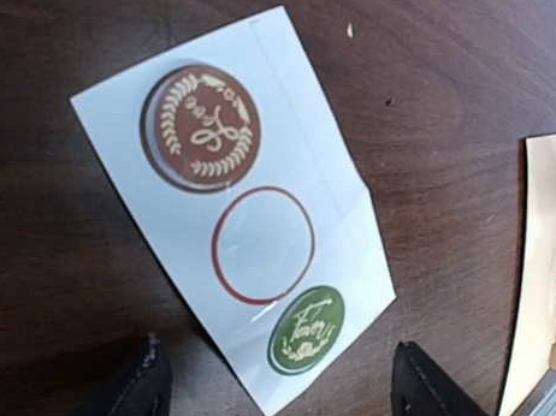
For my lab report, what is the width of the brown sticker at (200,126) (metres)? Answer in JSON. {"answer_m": 0.032}
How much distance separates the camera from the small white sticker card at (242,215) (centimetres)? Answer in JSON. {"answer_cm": 10.7}
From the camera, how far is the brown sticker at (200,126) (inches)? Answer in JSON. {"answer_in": 3.9}
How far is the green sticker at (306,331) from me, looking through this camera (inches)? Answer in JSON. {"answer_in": 4.8}
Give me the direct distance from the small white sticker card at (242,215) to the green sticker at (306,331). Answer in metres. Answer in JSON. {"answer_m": 0.046}
